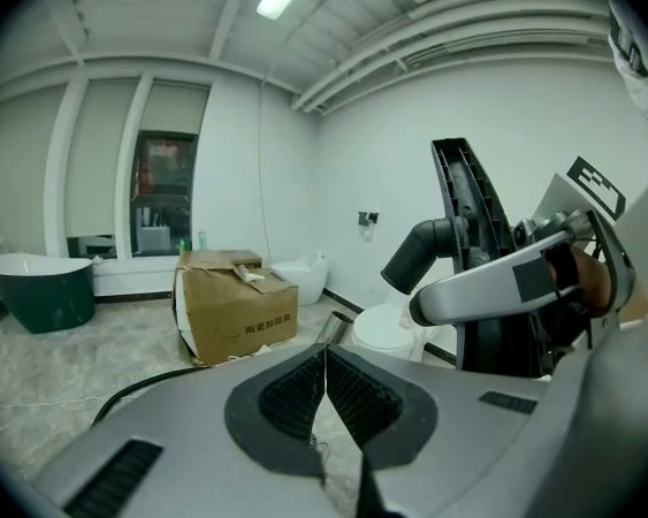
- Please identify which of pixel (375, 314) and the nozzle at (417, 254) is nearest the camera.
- Looks like the nozzle at (417, 254).
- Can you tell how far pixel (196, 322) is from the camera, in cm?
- The depth is 83.5 cm.
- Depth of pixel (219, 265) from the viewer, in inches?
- I'd say 37.5 in.
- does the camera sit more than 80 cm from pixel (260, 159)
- Yes
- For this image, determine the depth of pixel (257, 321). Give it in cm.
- Estimated at 109.6 cm.
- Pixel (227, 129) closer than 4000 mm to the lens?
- Yes
